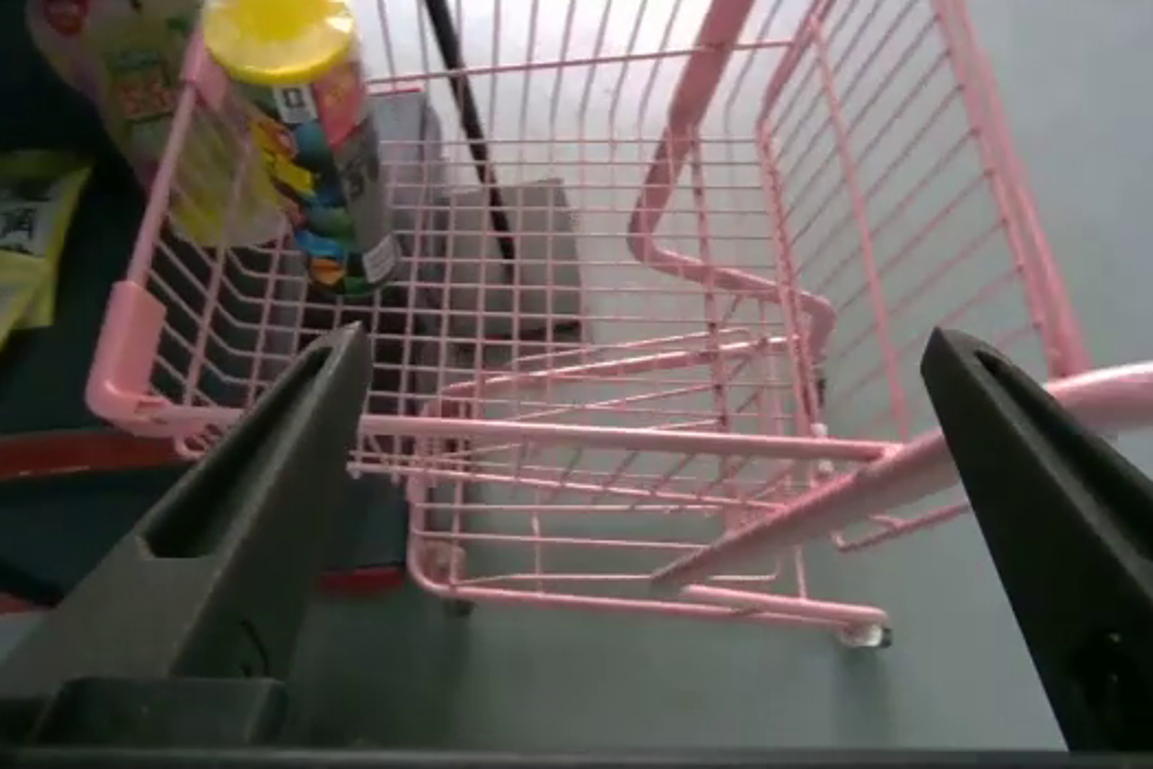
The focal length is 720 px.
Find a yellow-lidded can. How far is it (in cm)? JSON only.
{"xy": [275, 20], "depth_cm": 33.4}
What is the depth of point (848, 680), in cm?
98.8
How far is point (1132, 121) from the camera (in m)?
1.350
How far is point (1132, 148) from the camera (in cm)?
132.7
